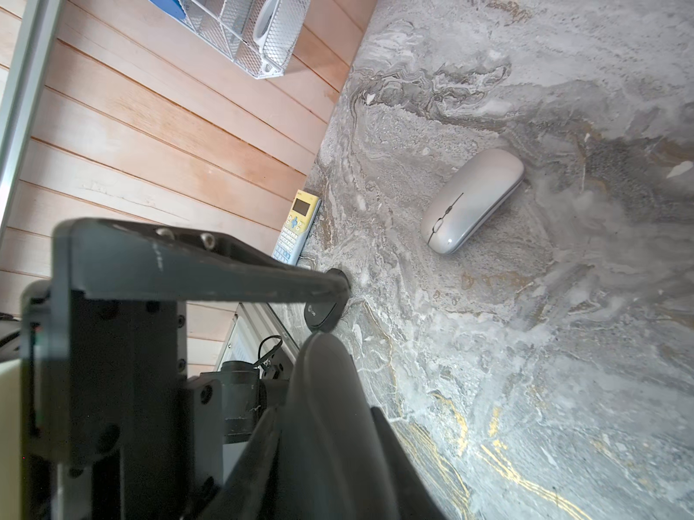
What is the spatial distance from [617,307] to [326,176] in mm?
427

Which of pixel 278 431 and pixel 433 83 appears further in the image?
pixel 433 83

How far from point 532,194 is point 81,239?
0.314 meters

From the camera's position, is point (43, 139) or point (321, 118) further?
point (321, 118)

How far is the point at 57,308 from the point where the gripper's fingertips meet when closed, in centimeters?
8.5

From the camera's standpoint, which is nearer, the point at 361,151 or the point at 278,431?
the point at 278,431

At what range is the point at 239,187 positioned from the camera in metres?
0.585

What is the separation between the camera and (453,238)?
11.79 inches

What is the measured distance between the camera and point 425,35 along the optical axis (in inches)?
16.54

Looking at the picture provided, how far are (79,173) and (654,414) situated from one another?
27.95 inches

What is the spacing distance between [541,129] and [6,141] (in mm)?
663

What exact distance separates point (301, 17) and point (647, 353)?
0.543m

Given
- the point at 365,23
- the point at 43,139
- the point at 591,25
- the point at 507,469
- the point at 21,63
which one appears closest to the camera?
the point at 507,469

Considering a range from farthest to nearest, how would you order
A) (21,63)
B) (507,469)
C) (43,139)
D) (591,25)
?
(43,139), (21,63), (591,25), (507,469)

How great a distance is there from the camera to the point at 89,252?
0.076 meters

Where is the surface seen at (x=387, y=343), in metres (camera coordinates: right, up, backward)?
(0.046, -0.093, -0.352)

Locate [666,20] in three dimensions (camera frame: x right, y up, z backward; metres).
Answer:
(0.236, 0.166, -0.232)

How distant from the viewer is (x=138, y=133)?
0.467 metres

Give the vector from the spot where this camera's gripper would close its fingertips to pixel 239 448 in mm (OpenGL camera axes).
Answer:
(-116, -149, -226)

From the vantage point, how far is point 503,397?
0.254m

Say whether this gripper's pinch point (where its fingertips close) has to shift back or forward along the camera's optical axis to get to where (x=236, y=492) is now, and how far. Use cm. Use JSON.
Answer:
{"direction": "back", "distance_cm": 3.7}

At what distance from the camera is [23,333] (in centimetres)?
8.0

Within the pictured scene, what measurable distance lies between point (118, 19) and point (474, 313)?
617mm

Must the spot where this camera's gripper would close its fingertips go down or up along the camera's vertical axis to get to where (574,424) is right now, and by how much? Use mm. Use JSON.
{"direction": "down", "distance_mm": 59}

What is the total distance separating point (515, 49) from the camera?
0.315 metres

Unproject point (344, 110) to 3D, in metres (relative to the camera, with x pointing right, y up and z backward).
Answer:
(-0.008, 0.260, -0.537)

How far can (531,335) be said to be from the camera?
250 mm
